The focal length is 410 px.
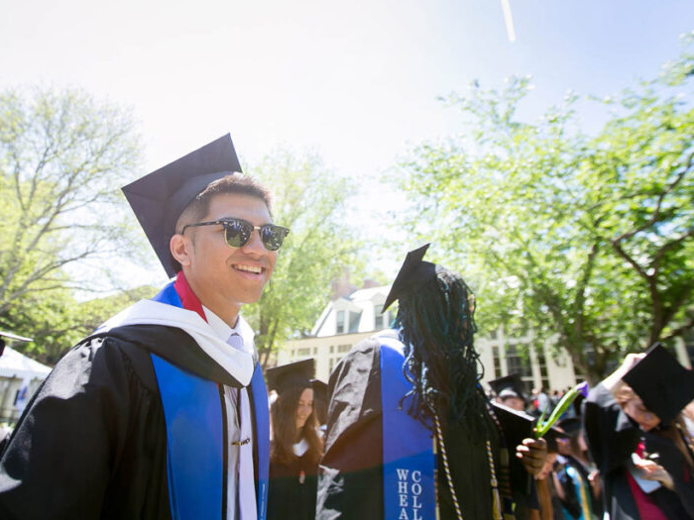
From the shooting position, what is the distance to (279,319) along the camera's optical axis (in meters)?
18.1

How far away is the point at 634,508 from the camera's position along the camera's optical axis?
357cm

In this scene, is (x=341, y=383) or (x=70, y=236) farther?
(x=70, y=236)

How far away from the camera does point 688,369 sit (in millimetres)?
3523

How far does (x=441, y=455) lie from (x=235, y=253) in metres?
1.62

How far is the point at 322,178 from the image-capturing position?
2009cm

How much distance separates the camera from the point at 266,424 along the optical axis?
1794 millimetres

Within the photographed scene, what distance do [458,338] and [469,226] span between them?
10742mm

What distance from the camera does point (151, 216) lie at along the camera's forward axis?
5.96 feet

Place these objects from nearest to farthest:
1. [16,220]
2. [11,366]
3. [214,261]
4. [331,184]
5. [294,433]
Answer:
1. [214,261]
2. [294,433]
3. [11,366]
4. [16,220]
5. [331,184]

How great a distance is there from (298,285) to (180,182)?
16.4m

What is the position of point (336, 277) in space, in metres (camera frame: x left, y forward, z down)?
(0.63, 20.90, 0.92)

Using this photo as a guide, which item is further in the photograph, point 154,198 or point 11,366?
point 11,366

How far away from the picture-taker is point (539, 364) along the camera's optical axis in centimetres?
2370

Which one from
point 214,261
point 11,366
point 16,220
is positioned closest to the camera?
point 214,261

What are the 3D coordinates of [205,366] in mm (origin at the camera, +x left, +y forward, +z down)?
(498, 1383, 375)

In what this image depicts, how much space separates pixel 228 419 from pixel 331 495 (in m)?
1.05

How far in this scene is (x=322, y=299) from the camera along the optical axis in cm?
1988

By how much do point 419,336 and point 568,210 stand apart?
1051 cm

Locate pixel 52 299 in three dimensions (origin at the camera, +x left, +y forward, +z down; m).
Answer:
(11.14, 14.24, 1.50)

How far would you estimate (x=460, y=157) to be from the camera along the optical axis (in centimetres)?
1414

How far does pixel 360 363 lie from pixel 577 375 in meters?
23.7

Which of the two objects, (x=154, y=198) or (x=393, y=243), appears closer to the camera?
(x=154, y=198)
